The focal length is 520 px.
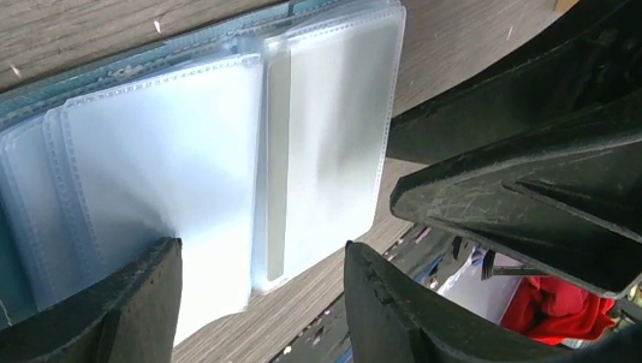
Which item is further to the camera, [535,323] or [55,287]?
[535,323]

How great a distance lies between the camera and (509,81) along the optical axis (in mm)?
190

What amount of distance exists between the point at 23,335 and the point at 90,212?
4.5 centimetres

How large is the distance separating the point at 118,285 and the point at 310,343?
0.615 feet

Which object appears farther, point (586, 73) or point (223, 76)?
point (586, 73)

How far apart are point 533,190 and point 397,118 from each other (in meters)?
0.06

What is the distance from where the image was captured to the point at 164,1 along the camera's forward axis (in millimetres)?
117

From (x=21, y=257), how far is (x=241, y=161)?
0.06 m

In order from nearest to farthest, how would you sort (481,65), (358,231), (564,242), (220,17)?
(220,17), (564,242), (358,231), (481,65)

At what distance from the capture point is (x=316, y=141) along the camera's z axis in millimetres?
171

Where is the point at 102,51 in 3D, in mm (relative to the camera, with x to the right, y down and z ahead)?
(-48, -29, 110)

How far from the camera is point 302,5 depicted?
0.15m

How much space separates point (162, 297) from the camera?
11.8cm

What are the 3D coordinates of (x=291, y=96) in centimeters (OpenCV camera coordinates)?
(-0.9, -2.5, 15.3)

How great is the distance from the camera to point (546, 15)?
356mm

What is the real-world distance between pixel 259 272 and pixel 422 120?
0.268ft

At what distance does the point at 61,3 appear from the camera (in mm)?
98

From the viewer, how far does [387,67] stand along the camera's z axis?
18.4cm

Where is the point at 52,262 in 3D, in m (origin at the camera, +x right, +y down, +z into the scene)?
(-0.060, 0.018, 0.110)

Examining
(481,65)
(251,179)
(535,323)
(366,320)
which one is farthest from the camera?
(535,323)

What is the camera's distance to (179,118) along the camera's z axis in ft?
0.41

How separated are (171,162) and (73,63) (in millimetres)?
34
